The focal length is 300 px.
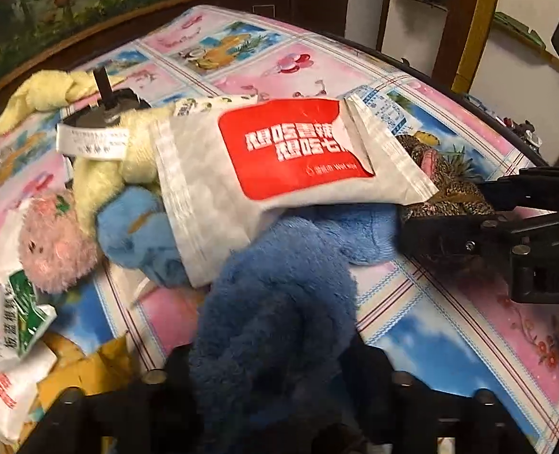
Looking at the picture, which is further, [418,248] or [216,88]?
[216,88]

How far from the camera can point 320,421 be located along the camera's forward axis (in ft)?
0.354

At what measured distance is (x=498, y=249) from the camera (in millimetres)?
96

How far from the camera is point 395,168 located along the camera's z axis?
0.136 metres

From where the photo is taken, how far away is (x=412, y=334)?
132 mm

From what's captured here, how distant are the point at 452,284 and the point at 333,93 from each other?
205 mm

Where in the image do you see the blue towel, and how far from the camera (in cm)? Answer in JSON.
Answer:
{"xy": [280, 303], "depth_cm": 8.4}

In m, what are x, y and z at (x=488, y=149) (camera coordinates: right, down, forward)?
(0.190, -0.076, 0.214)

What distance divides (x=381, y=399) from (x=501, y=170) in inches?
9.22

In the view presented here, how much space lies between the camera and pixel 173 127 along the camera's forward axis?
4.50 inches

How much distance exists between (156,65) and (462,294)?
0.434m

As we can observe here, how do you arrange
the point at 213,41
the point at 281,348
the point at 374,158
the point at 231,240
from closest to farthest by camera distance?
the point at 281,348
the point at 231,240
the point at 374,158
the point at 213,41

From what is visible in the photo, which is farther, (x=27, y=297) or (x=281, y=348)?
(x=27, y=297)

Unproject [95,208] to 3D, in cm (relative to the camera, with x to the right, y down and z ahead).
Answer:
(-9.0, -1.1, 12.4)

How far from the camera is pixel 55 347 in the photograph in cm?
12.2

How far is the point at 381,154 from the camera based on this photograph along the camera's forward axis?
0.443ft

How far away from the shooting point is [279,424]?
0.107 m

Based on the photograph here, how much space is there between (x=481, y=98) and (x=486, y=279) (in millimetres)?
1236
